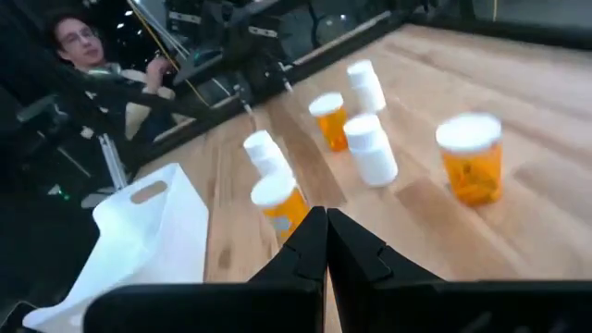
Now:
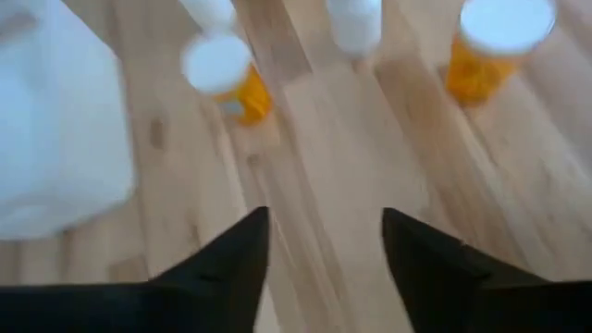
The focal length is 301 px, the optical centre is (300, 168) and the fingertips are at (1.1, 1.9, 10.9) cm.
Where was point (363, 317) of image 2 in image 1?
out of view
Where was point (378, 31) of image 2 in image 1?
[395, 168]
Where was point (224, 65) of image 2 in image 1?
[278, 187]
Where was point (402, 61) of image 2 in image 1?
[417, 185]
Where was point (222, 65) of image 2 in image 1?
[276, 188]
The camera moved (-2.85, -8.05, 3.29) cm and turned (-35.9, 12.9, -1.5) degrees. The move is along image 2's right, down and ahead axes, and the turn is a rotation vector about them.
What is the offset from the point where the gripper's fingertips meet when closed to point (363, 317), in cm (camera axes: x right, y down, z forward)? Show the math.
Same point in image 1: out of view, so can't triangulate
Estimated depth ≈ 19.2 cm
Right of the camera = (x - centre x) * depth / focal length = (363 - 300) * 19.2 / 301 = 4.0 cm
Down from the camera = (y - centre y) * depth / focal length = (317 - 168) * 19.2 / 301 = 9.5 cm
Offset = (right, down, depth) - fingertips = (4.0, 9.5, 19.2) - (1.1, 1.9, 10.9) = (2.9, 7.6, 8.3) cm
Between the fingers? no
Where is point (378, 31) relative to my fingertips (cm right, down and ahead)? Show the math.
Same point in image 1: (395, 168)
Lens distortion: small
With the camera's turn undone = (395, 168) rotated by (35.9, -12.9, 1.5) degrees = (338, -43)
Disparity in y = -43 - 31 = -74 px
Pixels from centre = -43 - 168 = -211 px
Depth = (focal length * move down - pixels from centre * move ahead) / disparity = (301 * (-8.05) - (-211) * 3.29) / (-74) = (-2423.05 - (-694.19)) / (-74) = -1728.86 / (-74) = 23.4 cm
Right of the camera = (x - centre x) * depth / focal length = (378 - 300) * 23.4 / 301 = 6.1 cm
Down from the camera = (y - centre y) * depth / focal length = (31 - 168) * 23.4 / 301 = -10.7 cm
Offset = (right, down, depth) - fingertips = (6.1, -10.7, 23.4) - (1.1, 1.9, 10.9) = (5.0, -12.6, 12.5) cm
Between the fingers? no
